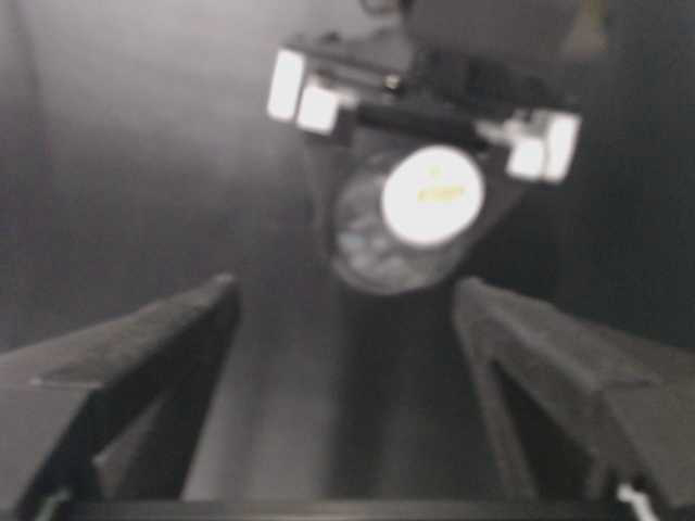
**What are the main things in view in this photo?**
Gripper jaws, a white disc with yellow marks, a clear round item, a dark device with white blocks

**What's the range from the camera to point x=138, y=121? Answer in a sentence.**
Seen from the camera, point x=138, y=121 lies at a depth of 439 mm.

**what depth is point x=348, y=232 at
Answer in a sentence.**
The z-distance from the camera to point x=348, y=232 is 340 mm.

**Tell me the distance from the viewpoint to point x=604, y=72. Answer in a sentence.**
From where the picture was taken, point x=604, y=72 is about 461 mm away.

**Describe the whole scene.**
A blurry, dim view looks past two dark gripper jaws at the lower left and right toward a dark grey surface. Near the upper middle is a round, see-through item with a white disc bearing yellow marks. Just above it is a dark device with white blocks at either side.

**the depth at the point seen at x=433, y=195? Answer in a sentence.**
Seen from the camera, the point seen at x=433, y=195 lies at a depth of 253 mm.

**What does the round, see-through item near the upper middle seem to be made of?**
Clear plastic or glass

